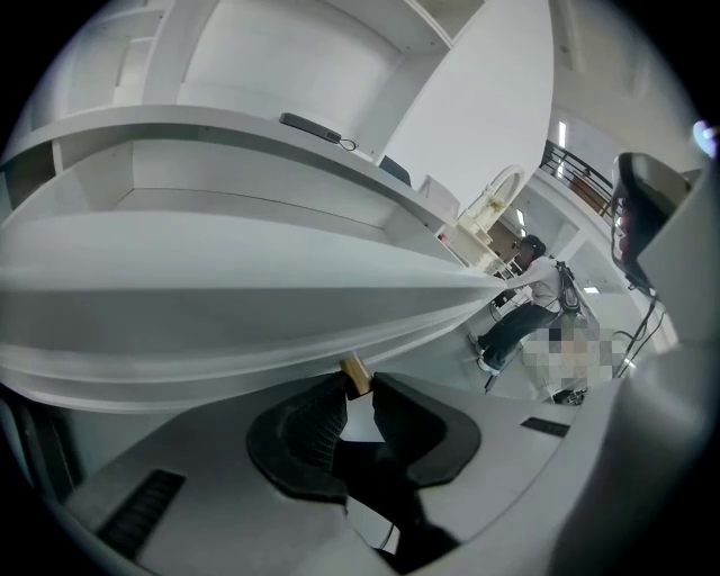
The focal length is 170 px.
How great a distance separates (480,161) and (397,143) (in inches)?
30.54

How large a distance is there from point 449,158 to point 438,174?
12.9 centimetres

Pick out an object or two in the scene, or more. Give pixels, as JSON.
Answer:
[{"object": "small brass knob", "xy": [356, 374]}]

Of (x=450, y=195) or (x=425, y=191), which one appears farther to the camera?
(x=450, y=195)

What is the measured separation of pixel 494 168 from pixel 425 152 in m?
0.828

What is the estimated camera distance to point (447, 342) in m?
1.283

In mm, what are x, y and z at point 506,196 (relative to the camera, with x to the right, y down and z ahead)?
(1605, -1005, 1366)

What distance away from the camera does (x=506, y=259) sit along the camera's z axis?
5.395 m

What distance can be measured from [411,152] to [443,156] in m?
0.259

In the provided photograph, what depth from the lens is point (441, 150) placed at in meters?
0.763

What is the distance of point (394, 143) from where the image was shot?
665 millimetres

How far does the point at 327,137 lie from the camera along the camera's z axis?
0.350m

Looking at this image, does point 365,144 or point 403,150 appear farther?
point 403,150

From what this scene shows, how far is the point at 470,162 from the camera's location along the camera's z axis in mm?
897

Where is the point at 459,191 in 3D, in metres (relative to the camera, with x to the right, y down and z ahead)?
(0.775, -0.750, 1.100)

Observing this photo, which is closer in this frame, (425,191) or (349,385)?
(349,385)

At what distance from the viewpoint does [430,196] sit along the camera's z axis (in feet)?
3.124

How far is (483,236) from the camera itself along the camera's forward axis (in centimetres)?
150.1
